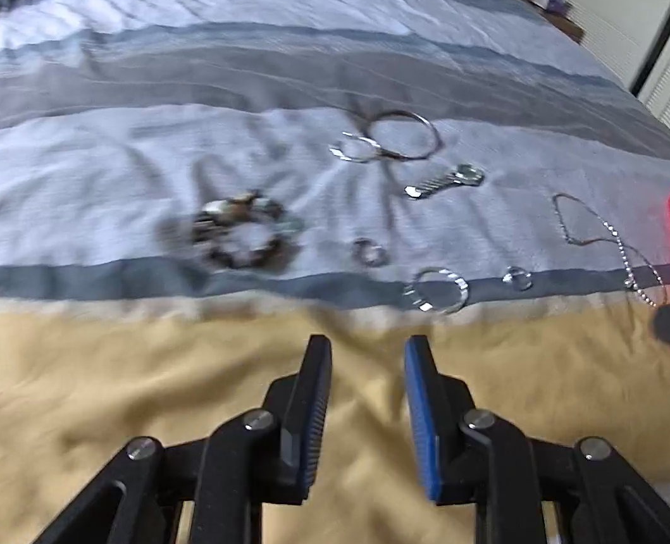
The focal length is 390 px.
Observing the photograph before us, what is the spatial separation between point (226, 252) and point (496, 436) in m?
0.197

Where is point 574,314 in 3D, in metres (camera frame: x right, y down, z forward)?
(0.172, 0.034, 0.243)

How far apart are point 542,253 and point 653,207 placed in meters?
0.219

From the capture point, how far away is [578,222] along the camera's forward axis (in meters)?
0.297

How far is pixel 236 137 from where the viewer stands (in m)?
0.301

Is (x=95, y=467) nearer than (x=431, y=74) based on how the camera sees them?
Yes

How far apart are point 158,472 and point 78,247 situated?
20.8 centimetres

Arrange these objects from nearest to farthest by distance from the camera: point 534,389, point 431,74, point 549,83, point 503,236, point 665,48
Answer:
point 534,389 < point 503,236 < point 431,74 < point 549,83 < point 665,48

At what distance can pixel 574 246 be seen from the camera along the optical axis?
11.04 inches

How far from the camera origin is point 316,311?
220mm

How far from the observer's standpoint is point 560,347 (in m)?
0.226

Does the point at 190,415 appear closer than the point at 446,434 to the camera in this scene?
No

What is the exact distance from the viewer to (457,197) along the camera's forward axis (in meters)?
0.296

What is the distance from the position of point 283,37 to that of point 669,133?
707 millimetres

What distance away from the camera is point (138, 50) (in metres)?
0.390

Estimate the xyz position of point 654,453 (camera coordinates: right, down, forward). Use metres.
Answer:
(0.219, 0.135, 0.181)

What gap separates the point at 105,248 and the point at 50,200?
0.081 meters

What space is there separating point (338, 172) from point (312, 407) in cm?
23.4

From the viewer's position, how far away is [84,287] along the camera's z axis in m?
0.205

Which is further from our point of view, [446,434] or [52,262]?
[52,262]

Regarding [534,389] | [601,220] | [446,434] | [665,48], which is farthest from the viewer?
[665,48]

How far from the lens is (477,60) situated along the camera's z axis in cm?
48.0

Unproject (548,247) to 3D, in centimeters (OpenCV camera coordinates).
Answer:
(16.9, -1.8, 27.6)
